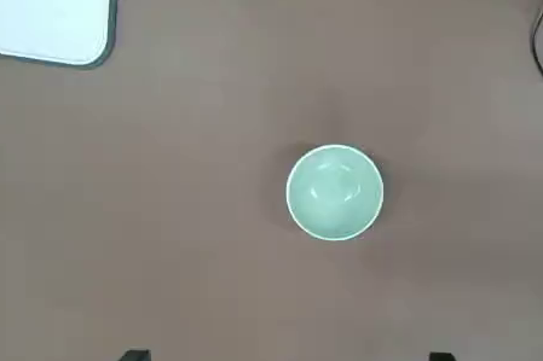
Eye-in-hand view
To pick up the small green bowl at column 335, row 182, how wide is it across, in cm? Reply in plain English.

Something like 12.3 centimeters.

